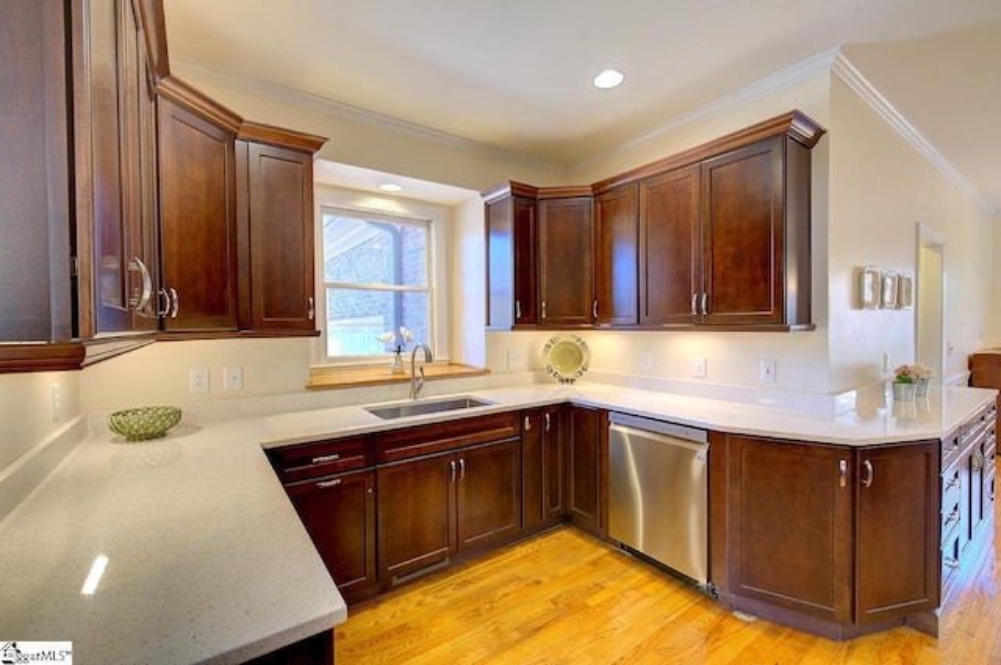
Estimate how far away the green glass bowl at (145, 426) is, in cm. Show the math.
Edges: (108, 427), (181, 419)
Physical span ≈ 32.3 cm
Apparent span = √((181 − 108)² + (427 − 419)²) = 73 px
Focal length ≈ 450 px
Distance = focal length × physical span ÷ apparent span = 450 × 32.3 ÷ 73 = 199.1 cm
